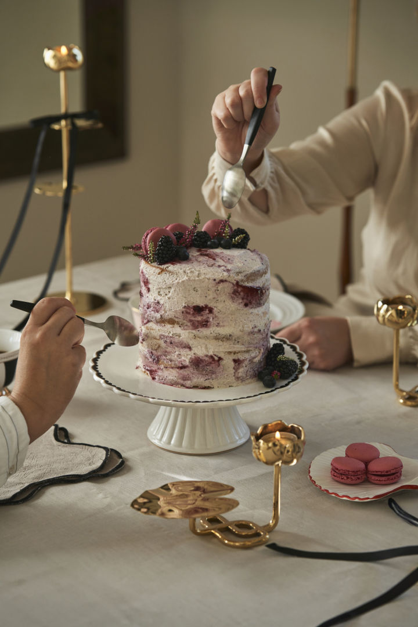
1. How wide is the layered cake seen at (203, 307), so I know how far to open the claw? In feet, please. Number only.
0.5
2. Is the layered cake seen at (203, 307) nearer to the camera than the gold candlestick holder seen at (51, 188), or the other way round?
layered cake
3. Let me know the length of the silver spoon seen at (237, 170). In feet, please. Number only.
0.7
